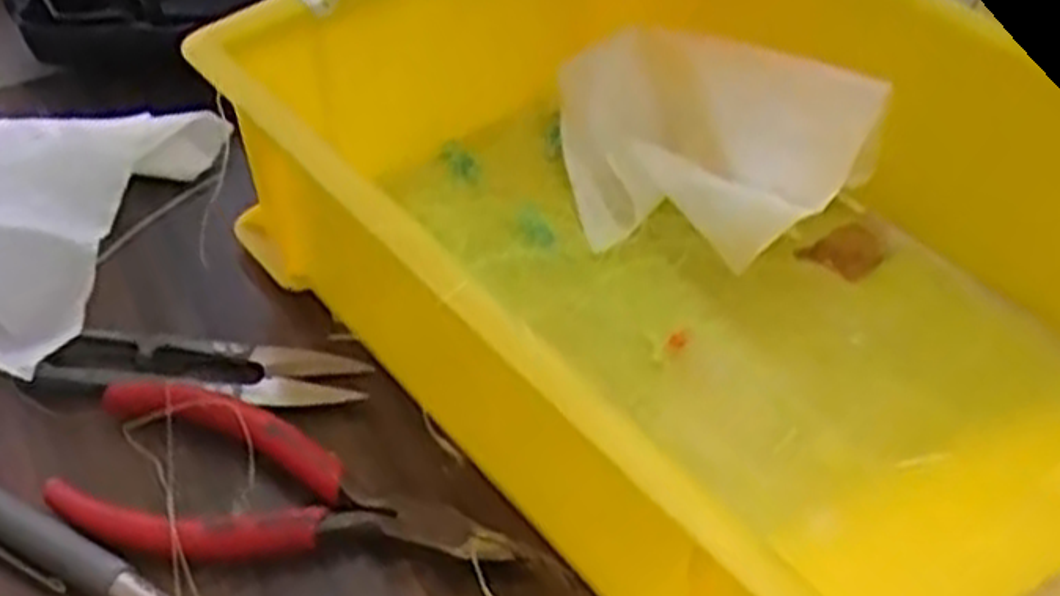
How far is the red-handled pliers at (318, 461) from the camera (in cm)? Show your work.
Edge pixels: (44, 488), (540, 560)
Actual span across the line of sight ~ 12.9 cm
Apparent span = sqrt((540 - 44)**2 + (560 - 488)**2) = 501 px
Focal length ~ 1190 px
Depth = focal length * actual span / apparent span = 1190 * 12.9 / 501 = 30.6 cm
